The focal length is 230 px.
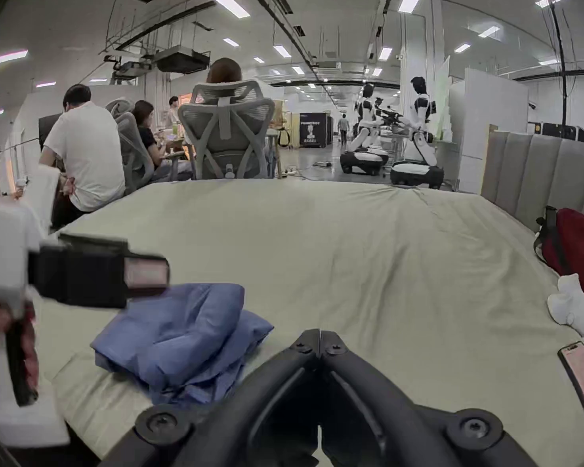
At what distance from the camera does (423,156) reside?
2445mm

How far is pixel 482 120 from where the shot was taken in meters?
1.890

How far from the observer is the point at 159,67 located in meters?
4.746

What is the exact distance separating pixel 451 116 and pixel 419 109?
945 millimetres

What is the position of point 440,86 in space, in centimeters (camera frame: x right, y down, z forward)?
(227.2, -238.1, 253.4)

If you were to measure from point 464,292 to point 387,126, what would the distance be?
352.4 centimetres

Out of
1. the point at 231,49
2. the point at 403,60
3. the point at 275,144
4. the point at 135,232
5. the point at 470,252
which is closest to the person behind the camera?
the point at 470,252

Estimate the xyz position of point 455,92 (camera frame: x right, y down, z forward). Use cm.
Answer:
(229.1, -209.4, 224.8)

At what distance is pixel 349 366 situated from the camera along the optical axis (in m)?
0.076

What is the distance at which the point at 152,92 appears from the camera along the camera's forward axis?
5631mm

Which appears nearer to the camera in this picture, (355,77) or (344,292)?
(344,292)

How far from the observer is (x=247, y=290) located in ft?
1.219

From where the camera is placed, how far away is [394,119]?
2.358 m

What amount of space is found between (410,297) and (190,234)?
54.5 centimetres

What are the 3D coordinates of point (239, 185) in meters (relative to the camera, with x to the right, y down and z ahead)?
(-0.257, -0.231, 1.064)

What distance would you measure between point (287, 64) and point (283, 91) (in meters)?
1.017

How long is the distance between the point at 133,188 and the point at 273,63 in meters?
7.559

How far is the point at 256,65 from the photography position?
660.7cm

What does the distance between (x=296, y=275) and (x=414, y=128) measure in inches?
107.29

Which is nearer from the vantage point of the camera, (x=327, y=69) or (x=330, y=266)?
(x=330, y=266)

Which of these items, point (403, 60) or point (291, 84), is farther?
point (291, 84)

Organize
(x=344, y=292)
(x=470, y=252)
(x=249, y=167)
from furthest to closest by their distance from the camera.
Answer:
1. (x=249, y=167)
2. (x=470, y=252)
3. (x=344, y=292)

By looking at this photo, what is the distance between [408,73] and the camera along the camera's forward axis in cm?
410.2
